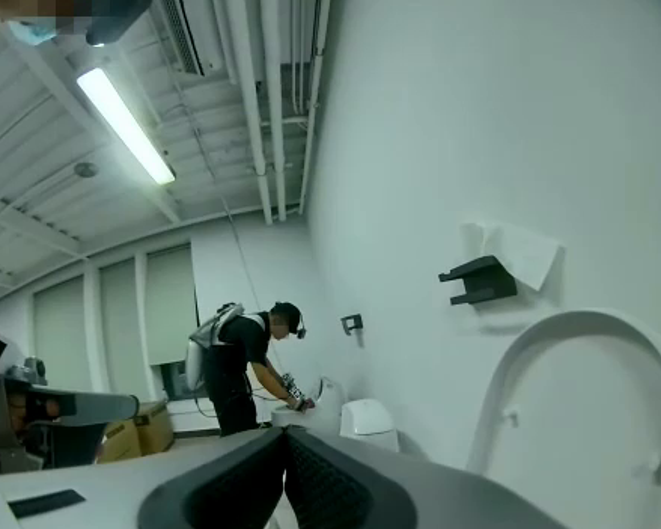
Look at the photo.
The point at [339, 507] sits 5.2 centimeters from the camera.
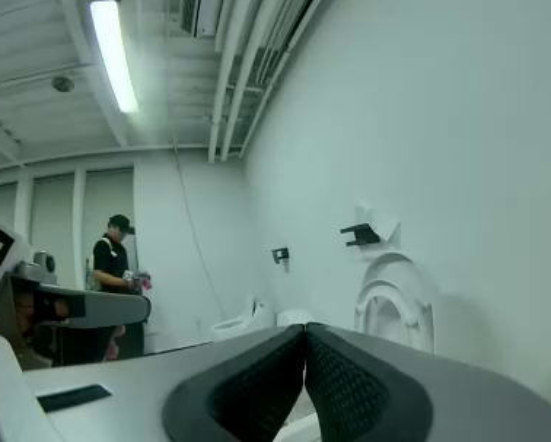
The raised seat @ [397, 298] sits 64.0 centimeters from the camera.
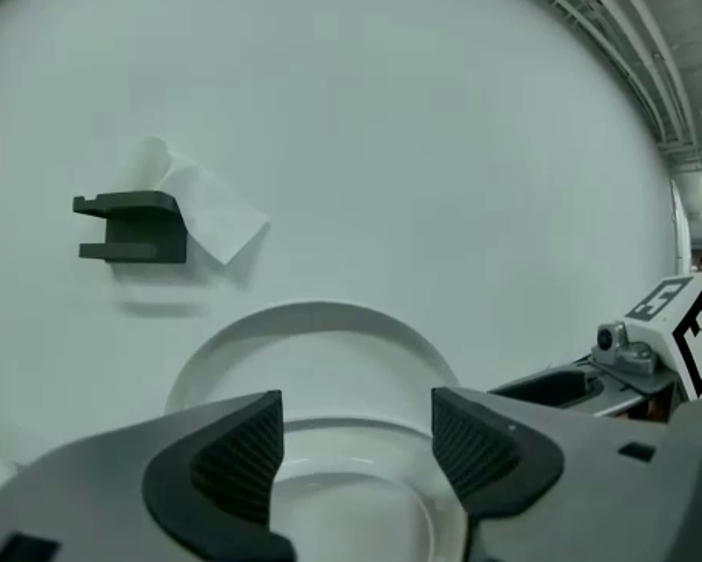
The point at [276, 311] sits 23.1 centimeters from the camera.
